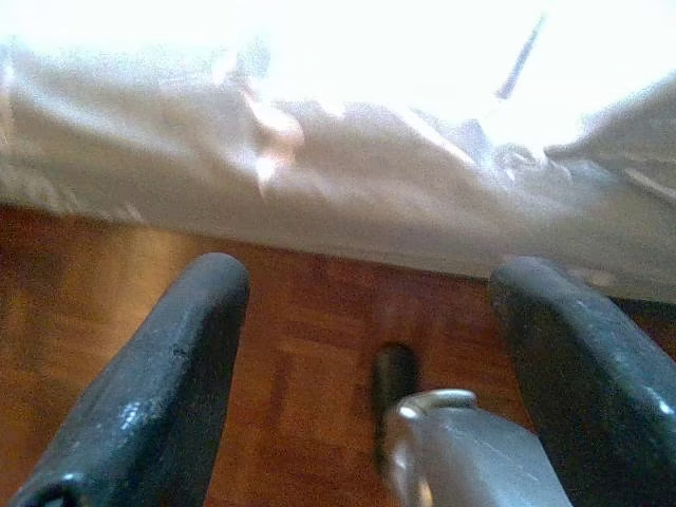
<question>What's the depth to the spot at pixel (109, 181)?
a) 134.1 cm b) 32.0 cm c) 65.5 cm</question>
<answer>b</answer>
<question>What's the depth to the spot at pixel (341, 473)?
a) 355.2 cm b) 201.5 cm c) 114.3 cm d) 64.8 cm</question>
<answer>d</answer>
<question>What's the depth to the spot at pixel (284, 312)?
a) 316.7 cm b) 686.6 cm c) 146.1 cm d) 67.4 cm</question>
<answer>d</answer>
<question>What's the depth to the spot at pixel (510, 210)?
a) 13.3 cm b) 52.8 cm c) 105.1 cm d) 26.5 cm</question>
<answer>d</answer>
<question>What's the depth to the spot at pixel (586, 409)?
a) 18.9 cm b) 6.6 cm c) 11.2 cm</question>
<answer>b</answer>
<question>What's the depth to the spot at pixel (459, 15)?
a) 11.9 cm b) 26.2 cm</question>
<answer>b</answer>
